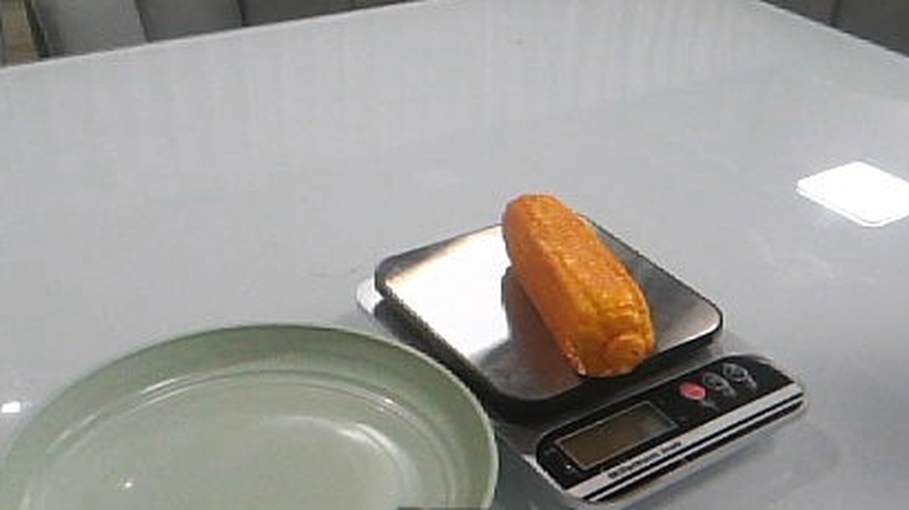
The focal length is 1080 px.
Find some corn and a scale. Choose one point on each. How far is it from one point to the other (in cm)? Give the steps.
Corn: pixel (590, 302), depth ~ 47.6 cm
Scale: pixel (604, 440), depth ~ 47.8 cm
Difference in the image plane ~ 6.1 cm
Depth difference = 47.8 - 47.6 = 0.2 cm
Straight-line distance = sqrt(difference in the image plane**2 + depth difference**2) = sqrt(6.1**2 + 0.2**2) = 6.1 cm
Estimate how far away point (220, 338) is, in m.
0.52
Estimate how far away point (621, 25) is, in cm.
101.9
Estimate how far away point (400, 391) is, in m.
0.51
